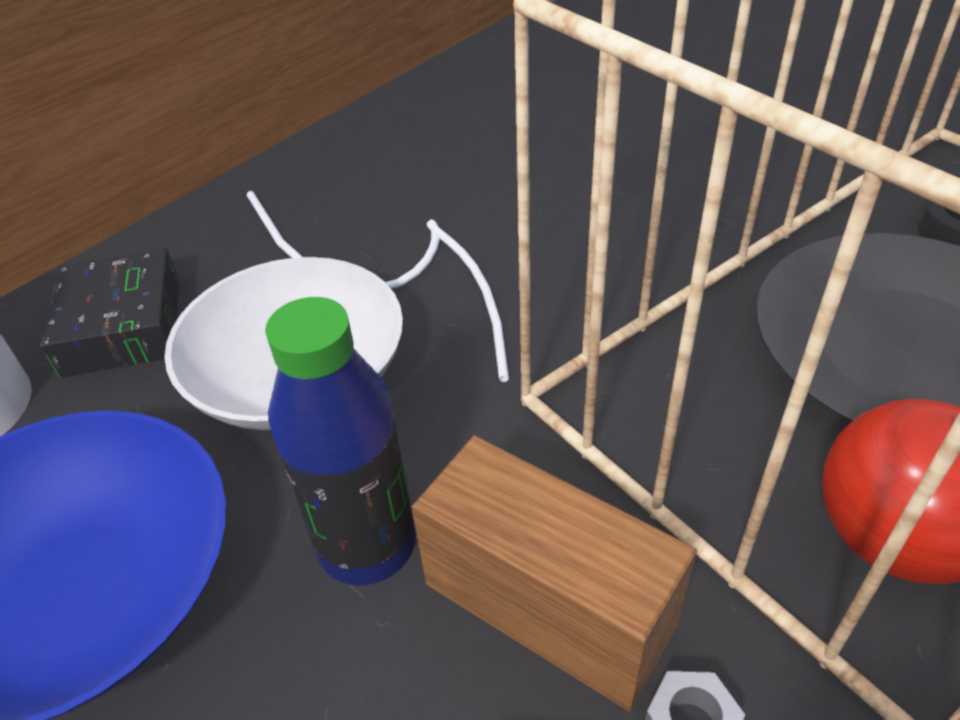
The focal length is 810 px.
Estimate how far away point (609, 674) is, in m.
0.32
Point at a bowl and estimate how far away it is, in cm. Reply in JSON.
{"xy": [235, 343], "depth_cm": 48.4}
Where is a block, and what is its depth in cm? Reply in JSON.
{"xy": [553, 567], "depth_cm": 30.7}
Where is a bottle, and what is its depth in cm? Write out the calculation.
Pixel: (338, 443)
Opposite edges: (281, 459), (394, 421)
Apparent size = sqrt((394 - 281)^2 + (459 - 421)^2) = 119 px
True size: about 4.7 cm
Distance from the camera = focal length * true size / apparent size = 810 * 4.7 / 119 = 32.0 cm
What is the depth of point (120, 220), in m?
0.81
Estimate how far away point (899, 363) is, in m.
0.45
